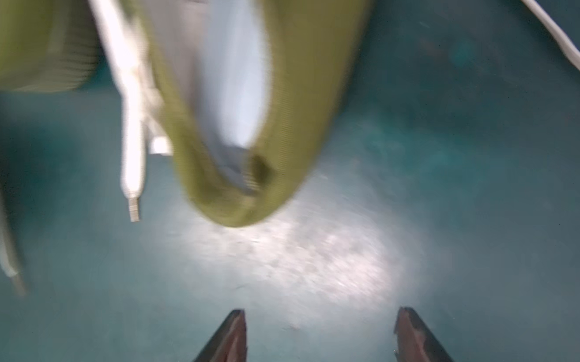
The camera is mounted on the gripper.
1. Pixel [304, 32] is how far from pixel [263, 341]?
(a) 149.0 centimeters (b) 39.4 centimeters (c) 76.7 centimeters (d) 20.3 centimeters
(d)
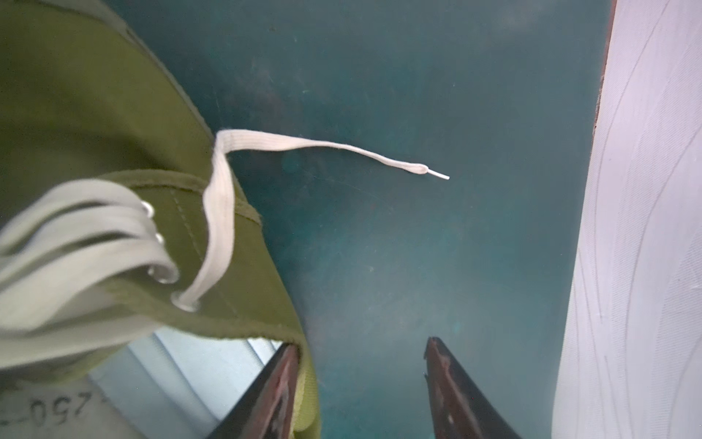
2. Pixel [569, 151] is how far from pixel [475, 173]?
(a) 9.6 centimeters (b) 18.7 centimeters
(b)
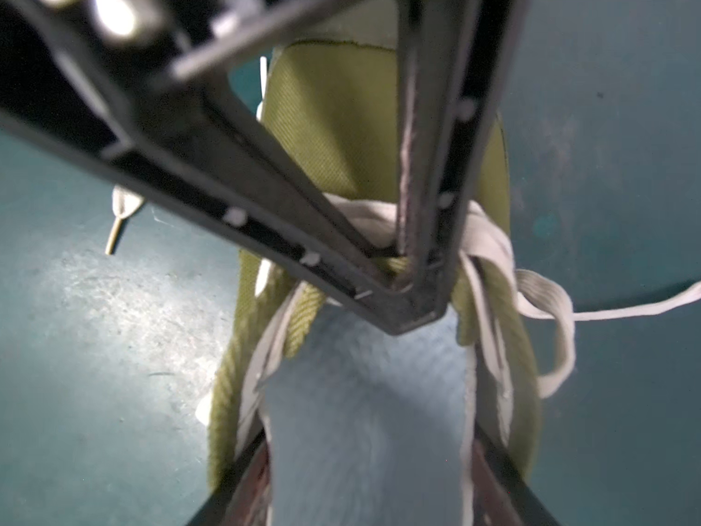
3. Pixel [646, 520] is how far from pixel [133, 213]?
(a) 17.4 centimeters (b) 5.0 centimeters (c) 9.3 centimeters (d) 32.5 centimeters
(d)
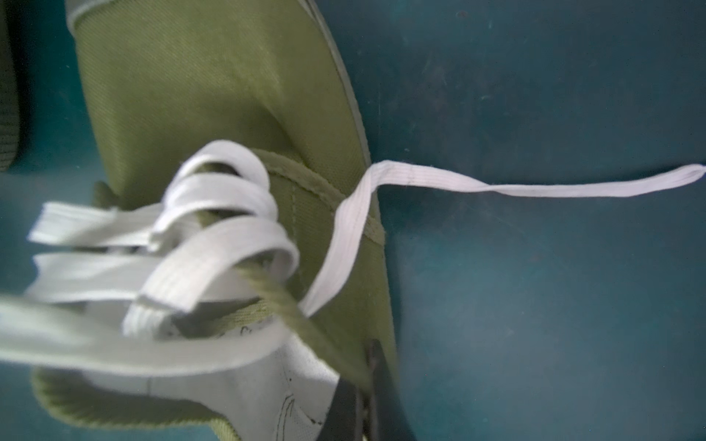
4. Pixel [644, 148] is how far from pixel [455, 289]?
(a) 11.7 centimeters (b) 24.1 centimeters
(a)
